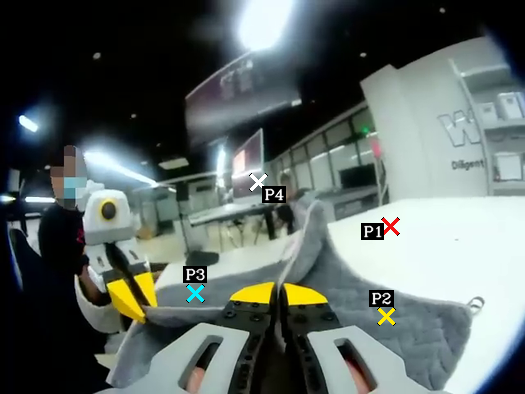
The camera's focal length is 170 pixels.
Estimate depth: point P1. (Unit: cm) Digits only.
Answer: 44
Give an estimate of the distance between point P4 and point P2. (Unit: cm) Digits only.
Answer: 52
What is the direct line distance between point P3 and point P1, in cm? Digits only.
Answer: 54
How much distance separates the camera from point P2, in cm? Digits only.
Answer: 13
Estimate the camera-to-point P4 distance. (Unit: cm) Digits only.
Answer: 58
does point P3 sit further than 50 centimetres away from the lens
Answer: No
